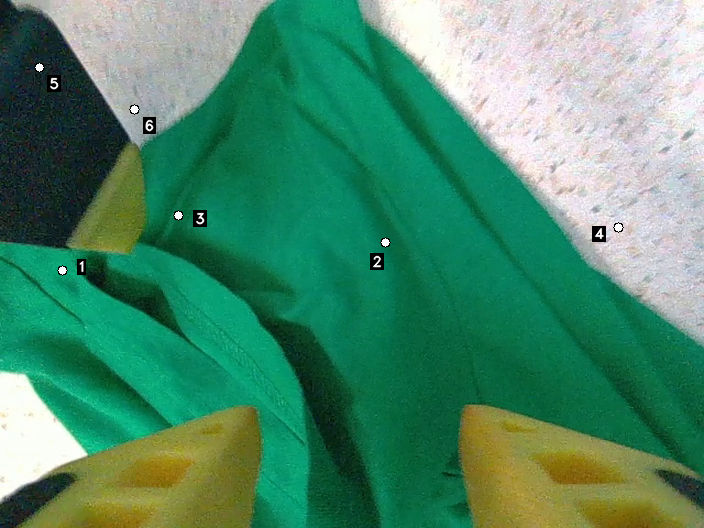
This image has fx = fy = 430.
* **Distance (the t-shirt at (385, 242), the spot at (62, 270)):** 147 mm
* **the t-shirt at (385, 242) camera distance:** 180 mm
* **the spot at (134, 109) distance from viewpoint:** 242 mm
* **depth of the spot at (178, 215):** 199 mm
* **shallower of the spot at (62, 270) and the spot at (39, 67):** the spot at (39, 67)
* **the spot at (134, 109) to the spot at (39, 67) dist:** 157 mm
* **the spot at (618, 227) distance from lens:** 179 mm
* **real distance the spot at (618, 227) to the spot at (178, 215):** 193 mm
